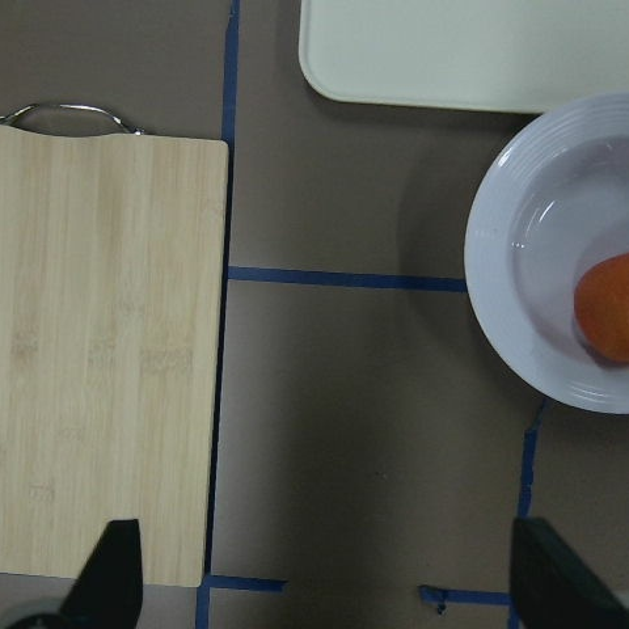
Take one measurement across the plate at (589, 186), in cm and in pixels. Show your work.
Actual size ≈ 21.3 cm
Opposite edges: (576, 100), (576, 406)
Apparent size = 406 - 100 = 306 px
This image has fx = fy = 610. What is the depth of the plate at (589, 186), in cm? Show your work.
Depth = focal length · actual size / apparent size = 610 · 21.3 / 306 = 42.5 cm
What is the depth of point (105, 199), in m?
0.435
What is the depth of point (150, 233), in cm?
43.7
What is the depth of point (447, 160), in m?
0.449
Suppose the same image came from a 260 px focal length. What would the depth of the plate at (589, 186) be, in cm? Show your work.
Depth = focal length · actual size / apparent size = 260 · 21.3 / 306 = 18.1 cm
